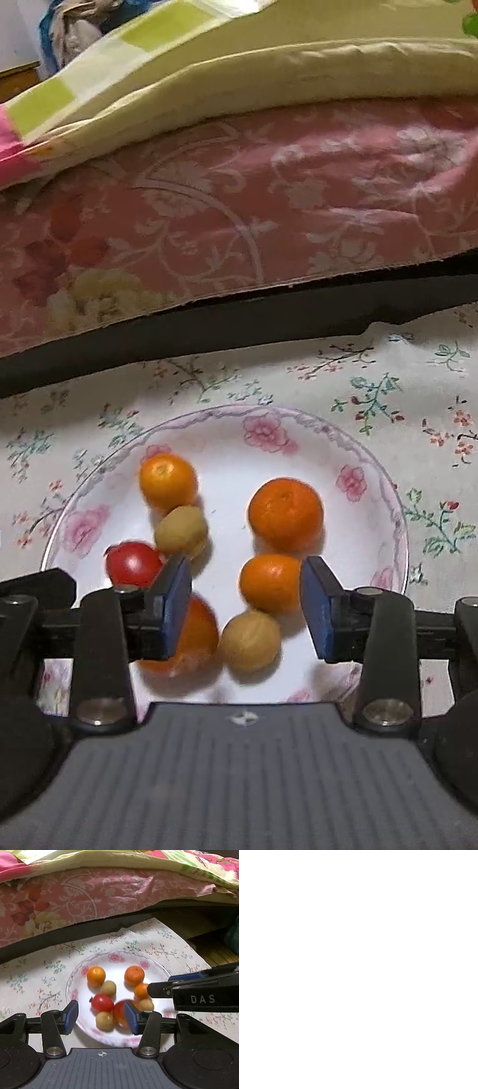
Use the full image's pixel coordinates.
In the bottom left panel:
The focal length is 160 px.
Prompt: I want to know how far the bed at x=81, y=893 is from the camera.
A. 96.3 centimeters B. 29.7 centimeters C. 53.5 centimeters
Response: B

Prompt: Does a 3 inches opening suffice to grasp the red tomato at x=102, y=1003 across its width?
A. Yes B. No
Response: A

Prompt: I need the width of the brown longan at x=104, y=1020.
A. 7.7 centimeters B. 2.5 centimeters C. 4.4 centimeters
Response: B

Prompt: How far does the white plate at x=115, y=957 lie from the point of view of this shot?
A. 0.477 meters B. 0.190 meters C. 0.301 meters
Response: C

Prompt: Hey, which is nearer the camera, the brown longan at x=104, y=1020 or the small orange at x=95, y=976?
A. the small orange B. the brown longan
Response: B

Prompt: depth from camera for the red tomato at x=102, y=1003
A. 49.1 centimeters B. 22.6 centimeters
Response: B

